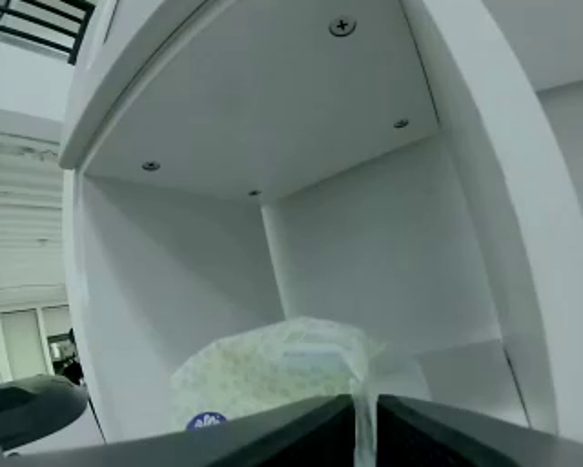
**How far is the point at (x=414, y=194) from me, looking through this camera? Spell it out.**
eleven inches

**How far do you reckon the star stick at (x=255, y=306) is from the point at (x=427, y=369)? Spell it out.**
no star stick visible

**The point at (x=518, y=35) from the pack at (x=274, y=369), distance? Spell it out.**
eleven inches

